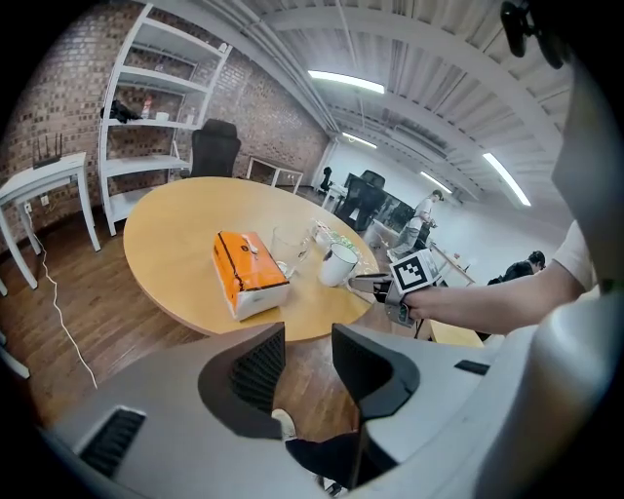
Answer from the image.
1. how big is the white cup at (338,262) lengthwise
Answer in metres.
0.107 metres.
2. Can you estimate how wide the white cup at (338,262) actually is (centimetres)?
7.1 centimetres.
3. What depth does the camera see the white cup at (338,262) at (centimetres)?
32.4 centimetres.
